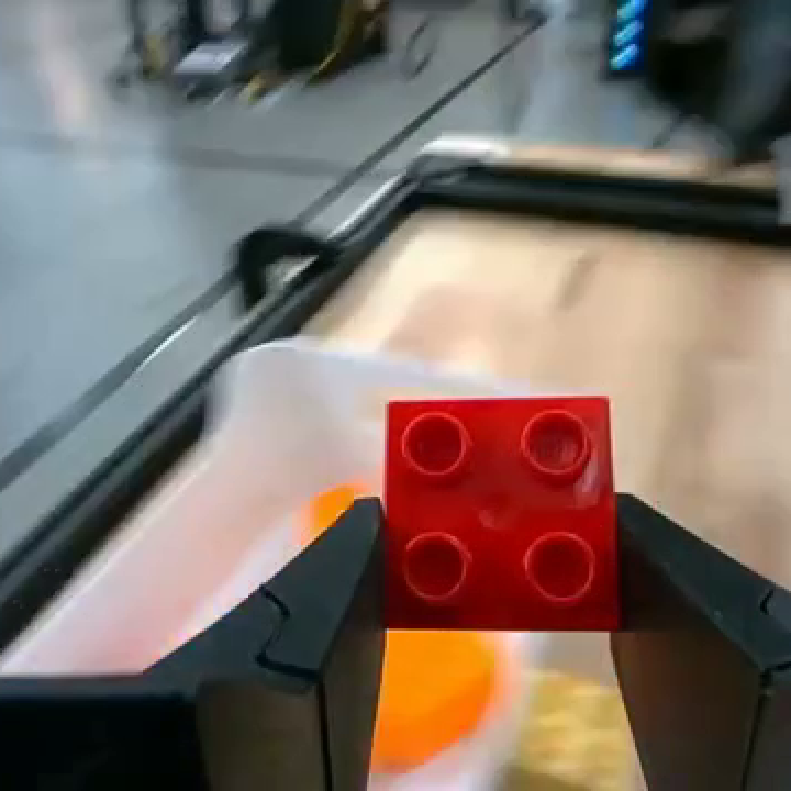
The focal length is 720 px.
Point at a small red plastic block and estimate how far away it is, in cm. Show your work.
Position in the image: (506, 510)
Edge pixels: (385, 513), (616, 513)
Span in the image = 616 - 385 = 231 px
Physical span ≈ 3.0 cm
Distance = focal length * physical span / span in the image = 720 * 3.0 / 231 = 9.4 cm
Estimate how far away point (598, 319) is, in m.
0.42
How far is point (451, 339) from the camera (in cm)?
41.5
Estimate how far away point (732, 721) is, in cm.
6.4
